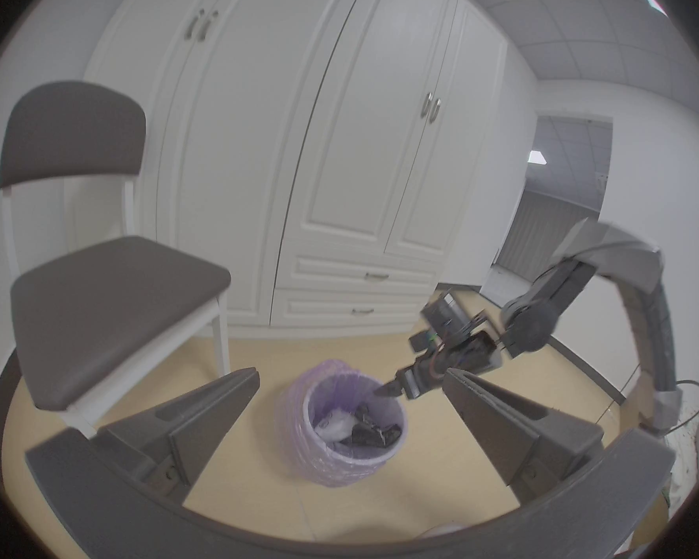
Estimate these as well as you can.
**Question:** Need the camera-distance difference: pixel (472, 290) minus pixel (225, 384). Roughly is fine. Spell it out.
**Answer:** two thousand two hundred forty-six millimetres

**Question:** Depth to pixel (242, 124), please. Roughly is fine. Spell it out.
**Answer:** four hundred twenty-seven millimetres

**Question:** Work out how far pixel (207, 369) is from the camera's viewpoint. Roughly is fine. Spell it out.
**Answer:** five hundred seventy-seven millimetres

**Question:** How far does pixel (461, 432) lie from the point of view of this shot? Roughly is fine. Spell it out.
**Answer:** six hundred millimetres

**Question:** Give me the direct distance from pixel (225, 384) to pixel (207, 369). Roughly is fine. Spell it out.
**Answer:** seven hundred eighteen millimetres

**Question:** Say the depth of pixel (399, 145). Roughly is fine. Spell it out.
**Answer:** six hundred eighteen millimetres

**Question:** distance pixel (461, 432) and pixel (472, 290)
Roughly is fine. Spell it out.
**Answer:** two thousand ninety-four millimetres

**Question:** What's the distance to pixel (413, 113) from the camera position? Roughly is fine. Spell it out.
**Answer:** five hundred seventy-three millimetres

